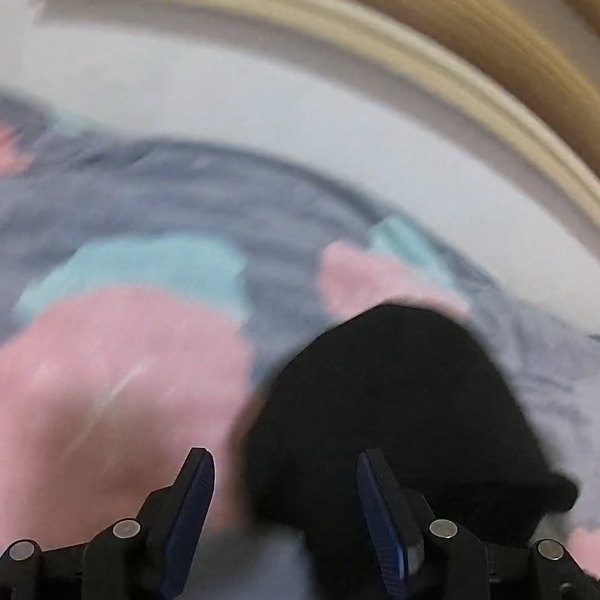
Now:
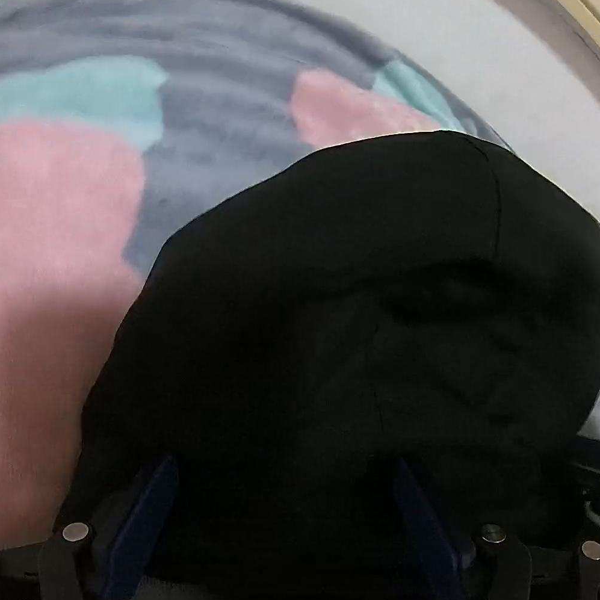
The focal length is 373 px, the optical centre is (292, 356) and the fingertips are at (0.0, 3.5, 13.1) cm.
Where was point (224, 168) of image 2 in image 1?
[286, 335]
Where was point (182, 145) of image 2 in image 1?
[263, 321]
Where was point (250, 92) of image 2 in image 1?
[294, 272]
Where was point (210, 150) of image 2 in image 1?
[277, 322]
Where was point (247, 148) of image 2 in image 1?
[296, 320]
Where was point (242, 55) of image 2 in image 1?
[286, 235]
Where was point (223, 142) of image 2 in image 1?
[282, 317]
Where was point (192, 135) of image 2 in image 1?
[266, 313]
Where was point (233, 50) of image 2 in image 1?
[280, 229]
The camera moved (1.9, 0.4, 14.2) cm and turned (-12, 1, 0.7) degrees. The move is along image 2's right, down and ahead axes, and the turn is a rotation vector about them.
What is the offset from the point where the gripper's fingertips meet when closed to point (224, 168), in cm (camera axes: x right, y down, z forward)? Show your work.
Same point in image 1: (286, 335)
Lens distortion: too large to triangulate
Depth ~ 14.2 cm
Right of the camera ~ -2.9 cm
Down from the camera ~ -8.0 cm
Offset = (right, down, depth) - fingertips = (-2.9, -8.0, 14.2) - (0.0, 3.5, 13.1) = (-2.9, -11.5, 1.1) cm
Would the fingertips close on that exact spot? no
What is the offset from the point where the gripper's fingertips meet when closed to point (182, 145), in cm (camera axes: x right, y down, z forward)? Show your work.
Same point in image 1: (263, 321)
Lens distortion: too large to triangulate
Depth ~ 13.7 cm
Right of the camera ~ -4.7 cm
Down from the camera ~ -9.1 cm
Offset = (right, down, depth) - fingertips = (-4.7, -9.1, 13.7) - (0.0, 3.5, 13.1) = (-4.7, -12.6, 0.6) cm
Would the fingertips close on that exact spot? no
